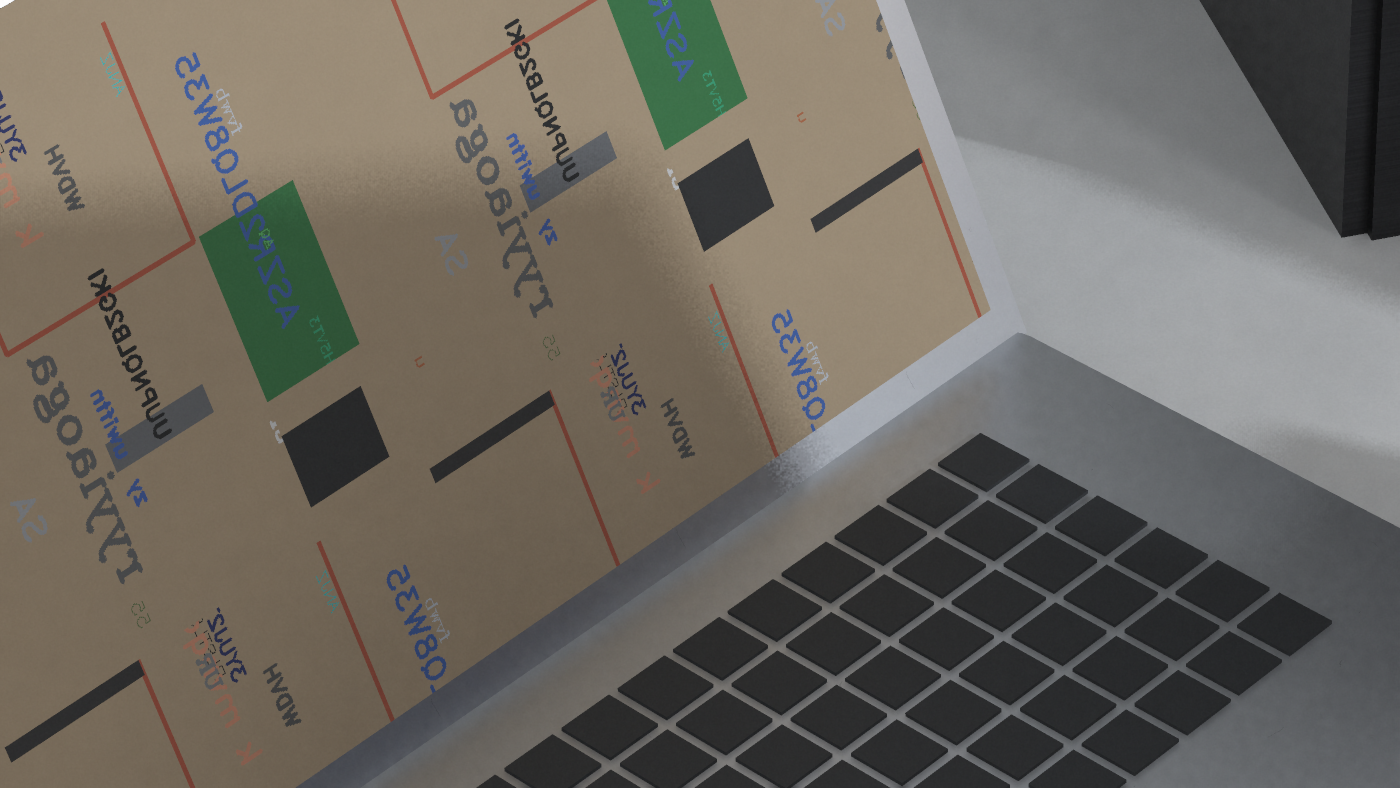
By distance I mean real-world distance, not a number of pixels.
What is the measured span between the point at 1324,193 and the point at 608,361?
239 millimetres

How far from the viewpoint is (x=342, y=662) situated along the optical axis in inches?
52.94

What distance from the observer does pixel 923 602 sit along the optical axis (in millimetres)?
1394

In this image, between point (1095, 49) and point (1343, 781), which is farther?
point (1095, 49)

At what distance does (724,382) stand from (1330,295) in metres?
0.183

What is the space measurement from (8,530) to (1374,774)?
319 mm

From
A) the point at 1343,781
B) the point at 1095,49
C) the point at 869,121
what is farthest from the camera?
the point at 1095,49

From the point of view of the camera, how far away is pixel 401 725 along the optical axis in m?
1.356

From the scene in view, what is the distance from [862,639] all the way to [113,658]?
0.188m

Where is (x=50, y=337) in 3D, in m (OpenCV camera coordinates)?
(-0.144, -0.013, 1.292)

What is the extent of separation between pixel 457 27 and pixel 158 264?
0.102 meters

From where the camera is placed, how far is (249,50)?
132.6cm

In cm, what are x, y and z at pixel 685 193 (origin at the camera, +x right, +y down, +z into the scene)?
(-0.4, -4.9, 140.9)

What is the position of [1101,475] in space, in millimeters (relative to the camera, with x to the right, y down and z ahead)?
(99, 20, 1433)

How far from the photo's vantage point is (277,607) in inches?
52.47

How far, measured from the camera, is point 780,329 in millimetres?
1429

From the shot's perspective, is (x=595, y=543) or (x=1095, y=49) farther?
(x=1095, y=49)

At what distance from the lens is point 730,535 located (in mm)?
1419

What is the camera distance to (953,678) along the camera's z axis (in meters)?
1.373

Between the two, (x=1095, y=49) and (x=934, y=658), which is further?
(x=1095, y=49)

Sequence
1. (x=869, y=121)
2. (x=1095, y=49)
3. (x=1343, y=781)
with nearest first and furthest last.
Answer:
(x=1343, y=781)
(x=869, y=121)
(x=1095, y=49)

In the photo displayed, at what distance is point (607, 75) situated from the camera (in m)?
1.393

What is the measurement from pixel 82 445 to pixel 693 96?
19.5 cm
